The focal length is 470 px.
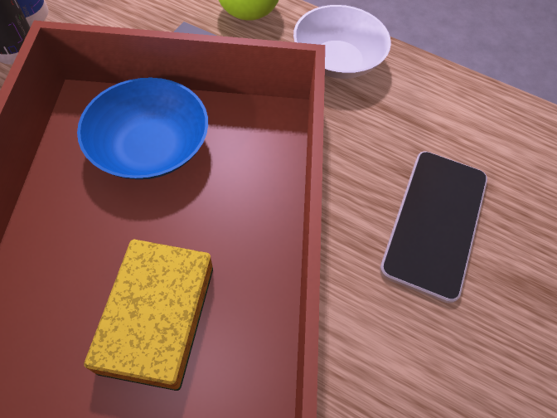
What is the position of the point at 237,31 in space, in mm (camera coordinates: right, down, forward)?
(-52, -225, 603)

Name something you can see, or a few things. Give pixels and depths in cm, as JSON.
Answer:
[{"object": "bowl", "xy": [142, 128], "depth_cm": 51.2}, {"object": "sponge", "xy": [152, 315], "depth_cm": 38.3}, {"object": "phone", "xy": [435, 227], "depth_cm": 46.5}]

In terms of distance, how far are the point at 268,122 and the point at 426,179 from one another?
18.2 cm

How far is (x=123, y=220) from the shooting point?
1.512 feet

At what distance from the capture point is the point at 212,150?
0.51 m

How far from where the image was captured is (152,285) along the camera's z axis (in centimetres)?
39.5

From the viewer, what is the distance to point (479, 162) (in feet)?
1.70

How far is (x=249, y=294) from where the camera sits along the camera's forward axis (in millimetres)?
429

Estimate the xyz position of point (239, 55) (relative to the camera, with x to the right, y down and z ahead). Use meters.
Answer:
(-0.041, -0.161, 0.499)

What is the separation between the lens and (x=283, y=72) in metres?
0.52

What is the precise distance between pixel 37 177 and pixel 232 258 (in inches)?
8.52

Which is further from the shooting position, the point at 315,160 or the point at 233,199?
the point at 233,199

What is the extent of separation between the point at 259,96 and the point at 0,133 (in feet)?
0.86

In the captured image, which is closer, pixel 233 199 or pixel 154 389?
pixel 154 389

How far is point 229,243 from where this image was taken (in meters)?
0.45

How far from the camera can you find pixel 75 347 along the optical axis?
400mm

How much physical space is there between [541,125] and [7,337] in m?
0.59
